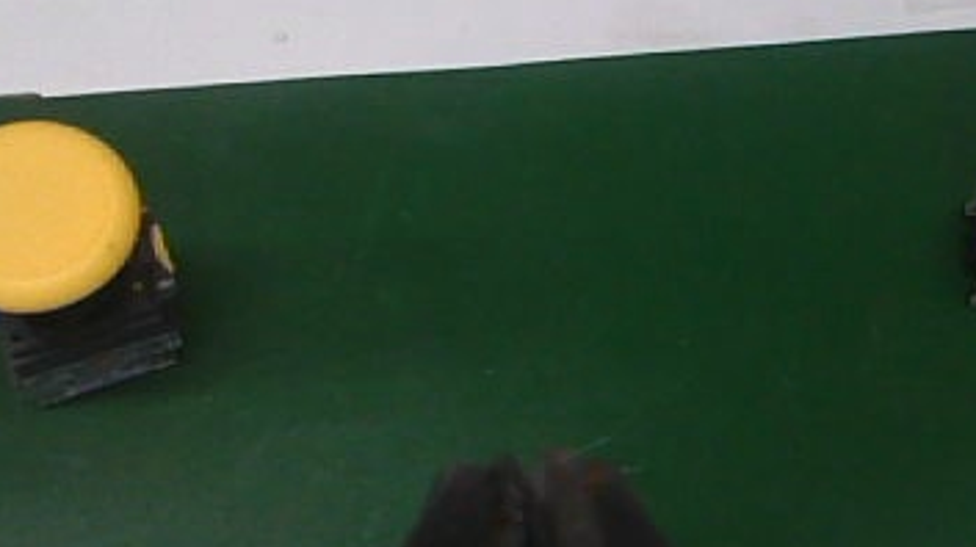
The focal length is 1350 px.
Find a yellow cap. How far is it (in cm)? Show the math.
Pixel: (34, 205)
Edges: (31, 122), (31, 310)
Apparent size = 310 - 122 = 188 px
True size ≈ 3.7 cm
Depth = focal length · true size / apparent size = 1350 · 3.7 / 188 = 26.6 cm
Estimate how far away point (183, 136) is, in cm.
34.0
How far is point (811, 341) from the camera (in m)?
0.34
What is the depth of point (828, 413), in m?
0.33
